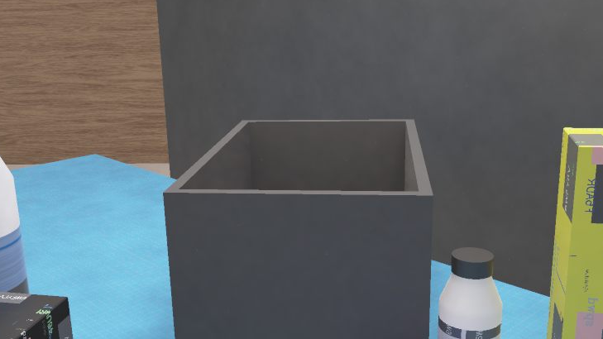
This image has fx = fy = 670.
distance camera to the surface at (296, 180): 790 mm
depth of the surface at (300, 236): 497 mm
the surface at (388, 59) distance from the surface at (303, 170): 323 mm
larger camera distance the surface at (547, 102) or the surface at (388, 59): the surface at (388, 59)
